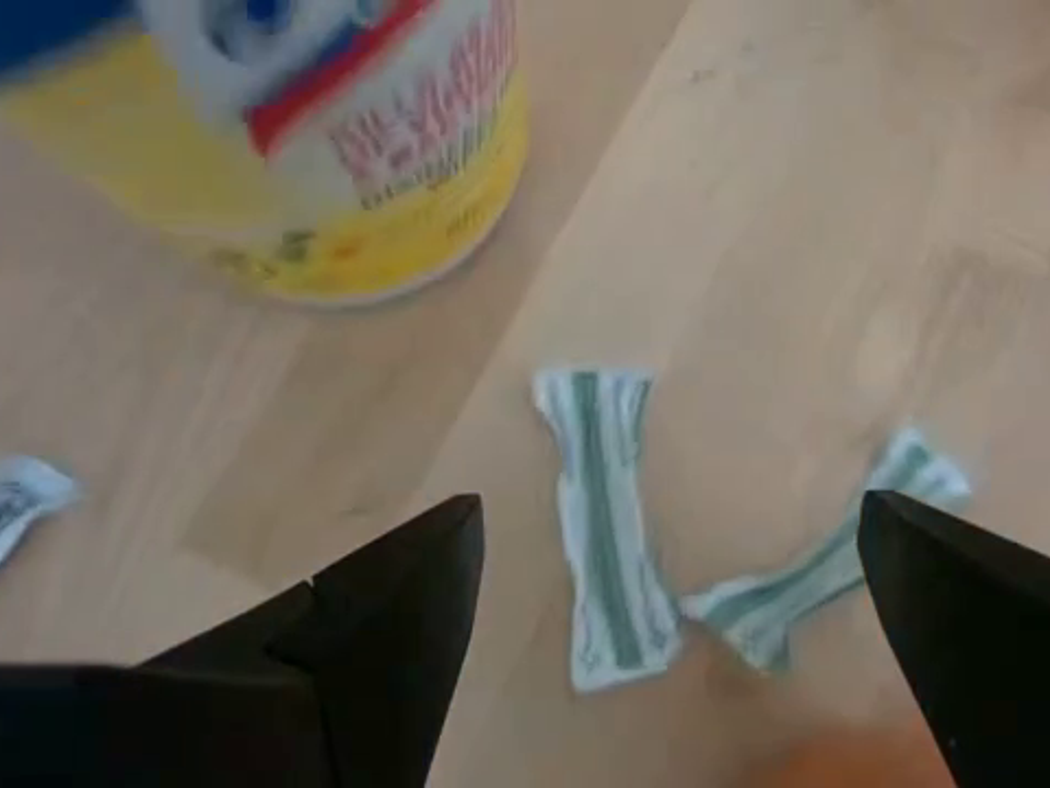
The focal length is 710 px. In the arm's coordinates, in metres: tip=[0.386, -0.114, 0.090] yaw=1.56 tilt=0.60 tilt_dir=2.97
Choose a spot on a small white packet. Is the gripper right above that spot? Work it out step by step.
Small white packet: pixel (25, 491)
Where the gripper would land: (602, 536)
Gap right in the picture ≈ -0.152 m
Gap up in the picture ≈ 0.010 m
Picture right, in the arm's axes = (cos(yaw), sin(yaw)) = (cos(1.56), sin(1.56)) = (0.011, 1.000)
Picture up, in the arm's axes = (-sin(yaw), cos(yaw)) = (-1.000, 0.011)
Move = gap right × picture right + gap up × picture up = -0.152 × (0.011, 1.000) + 0.010 × (-1.000, 0.011) = (-0.012, -0.152) m
Target = tip + move = (0.386, -0.114) + (-0.012, -0.152) = (0.374, -0.266) m
Length of the move = √((-0.012)² + (-0.152)²) = 0.152 m
Lined up (within 0.02 m)? 0.152 ≥ 0.02, so no
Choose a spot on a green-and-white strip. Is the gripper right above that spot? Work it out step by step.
Green-and-white strip: pixel (589, 401)
Where the gripper would land: (602, 536)
Gap right in the picture ≈ -0.003 m
Gap up in the picture ≈ 0.038 m
Picture right, in the arm's axes = (cos(yaw), sin(yaw)) = (cos(1.56), sin(1.56)) = (0.011, 1.000)
Picture up, in the arm's axes = (-sin(yaw), cos(yaw)) = (-1.000, 0.011)
Move = gap right × picture right + gap up × picture up = -0.003 × (0.011, 1.000) + 0.038 × (-1.000, 0.011) = (-0.038, -0.003) m
Target = tip + move = (0.386, -0.114) + (-0.038, -0.003) = (0.348, -0.117) m
Length of the move = √((-0.038)² + (-0.003)²) = 0.038 m
Lined up (within 0.02 m)? 0.038 ≥ 0.02, so no
